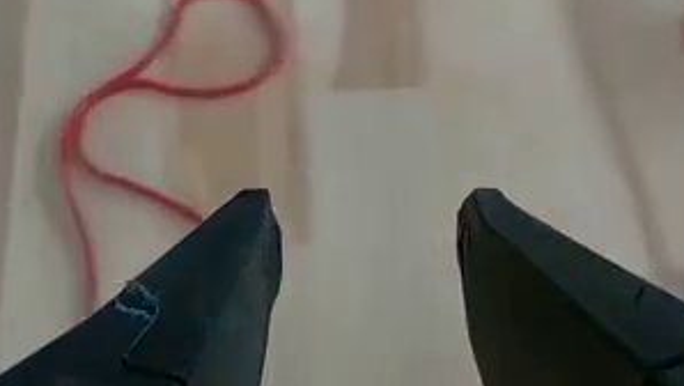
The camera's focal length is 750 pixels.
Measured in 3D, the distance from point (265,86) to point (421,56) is 5 cm.
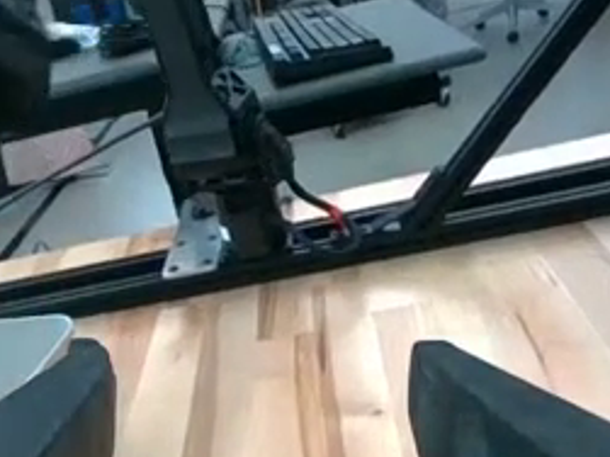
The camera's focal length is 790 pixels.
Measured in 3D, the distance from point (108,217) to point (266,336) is 245 cm.
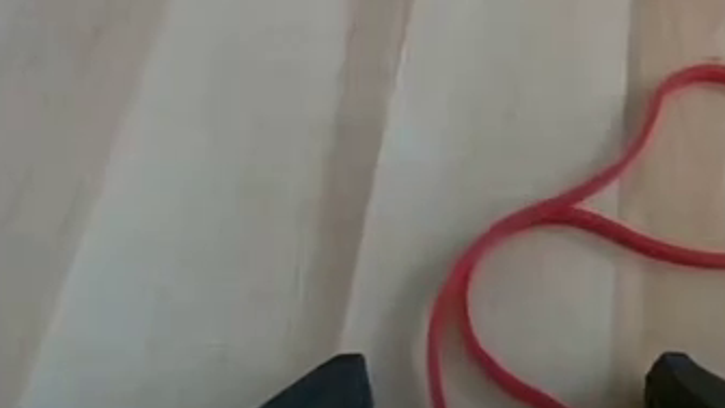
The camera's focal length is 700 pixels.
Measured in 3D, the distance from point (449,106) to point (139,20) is 6 cm.
